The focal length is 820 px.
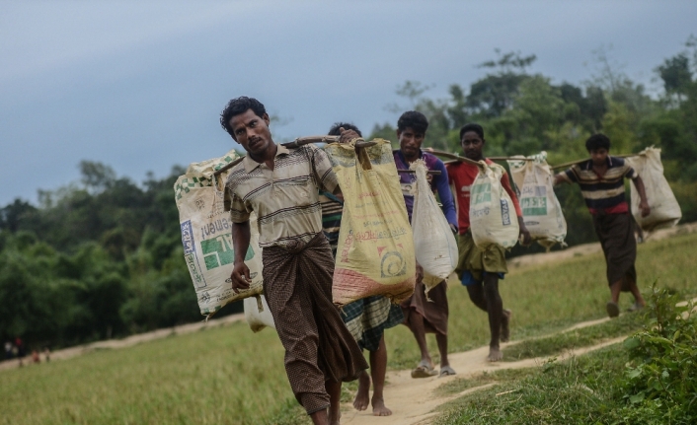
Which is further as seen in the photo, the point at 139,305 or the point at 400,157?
the point at 139,305

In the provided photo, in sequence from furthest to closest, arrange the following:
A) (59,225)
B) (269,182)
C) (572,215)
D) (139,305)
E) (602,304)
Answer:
(59,225)
(139,305)
(572,215)
(602,304)
(269,182)

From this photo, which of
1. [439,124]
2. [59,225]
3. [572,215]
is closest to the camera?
[572,215]

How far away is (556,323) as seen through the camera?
9.66 metres

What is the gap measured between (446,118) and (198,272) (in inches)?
1942

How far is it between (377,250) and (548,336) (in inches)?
158

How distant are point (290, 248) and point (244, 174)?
492 mm

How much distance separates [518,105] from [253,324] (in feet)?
134

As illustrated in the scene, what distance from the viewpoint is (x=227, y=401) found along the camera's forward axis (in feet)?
25.9

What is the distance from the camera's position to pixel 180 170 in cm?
7031

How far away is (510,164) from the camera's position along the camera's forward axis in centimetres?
823

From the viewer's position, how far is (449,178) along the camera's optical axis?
721 centimetres

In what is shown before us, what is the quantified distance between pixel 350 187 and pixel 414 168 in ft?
4.67

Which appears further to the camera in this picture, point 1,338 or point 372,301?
point 1,338

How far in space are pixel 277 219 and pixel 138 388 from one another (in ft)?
26.9

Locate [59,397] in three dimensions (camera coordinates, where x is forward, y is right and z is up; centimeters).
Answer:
(1273, -450, -289)

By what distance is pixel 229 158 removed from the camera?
17.6 feet

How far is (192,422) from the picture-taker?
279 inches

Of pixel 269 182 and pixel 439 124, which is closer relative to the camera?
pixel 269 182

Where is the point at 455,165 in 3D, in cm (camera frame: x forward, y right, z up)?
(715, 94, 41)

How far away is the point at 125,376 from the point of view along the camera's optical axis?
14.8 metres

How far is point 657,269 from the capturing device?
13977mm

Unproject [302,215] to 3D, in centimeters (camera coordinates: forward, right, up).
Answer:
(435, -24, -2)
